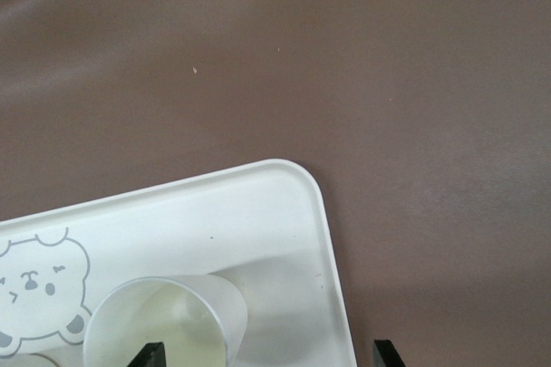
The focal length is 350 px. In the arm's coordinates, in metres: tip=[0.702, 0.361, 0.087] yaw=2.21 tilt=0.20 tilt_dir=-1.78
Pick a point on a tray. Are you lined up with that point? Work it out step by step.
Tray: at (246, 224)
Going straight down, the gripper lands at: (292, 306)
Gap right in the picture ≈ -0.032 m
Gap up in the picture ≈ 0.059 m
Picture right, in the arm's axes = (cos(yaw), sin(yaw)) = (cos(2.21), sin(2.21)) = (-0.597, 0.803)
Picture up, in the arm's axes = (-sin(yaw), cos(yaw)) = (-0.803, -0.597)
Move = gap right × picture right + gap up × picture up = -0.032 × (-0.597, 0.803) + 0.059 × (-0.803, -0.597) = (-0.028, -0.061) m
New position = tip + move = (0.702, 0.361) + (-0.028, -0.061) = (0.674, 0.300) m
Distance to move = √((-0.028)² + (-0.061)²) = 0.067 m
Lined up (within 0.02 m)? 0.067 ≥ 0.02, so no
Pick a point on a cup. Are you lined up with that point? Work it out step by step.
Cup: at (196, 313)
Going straight down, the gripper lands at: (292, 306)
Gap right in the picture ≈ -0.069 m
Gap up in the picture ≈ -0.004 m
Picture right, in the arm's axes = (cos(yaw), sin(yaw)) = (cos(2.21), sin(2.21)) = (-0.597, 0.803)
Picture up, in the arm's axes = (-sin(yaw), cos(yaw)) = (-0.803, -0.597)
Move = gap right × picture right + gap up × picture up = -0.069 × (-0.597, 0.803) + (-0.004) × (-0.803, -0.597) = (0.044, -0.053) m
New position = tip + move = (0.702, 0.361) + (0.044, -0.053) = (0.746, 0.308) m
Distance to move = √(0.044² + (-0.053)²) = 0.069 m
Lined up (within 0.02 m)? 0.069 ≥ 0.02, so no
